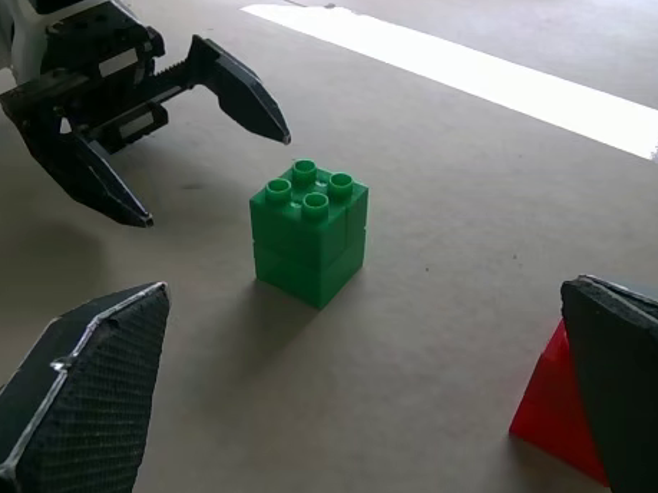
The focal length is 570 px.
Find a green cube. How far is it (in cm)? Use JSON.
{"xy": [307, 212], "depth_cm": 18.8}
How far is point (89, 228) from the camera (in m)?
0.246
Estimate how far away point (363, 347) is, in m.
0.198
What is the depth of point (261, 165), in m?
0.281
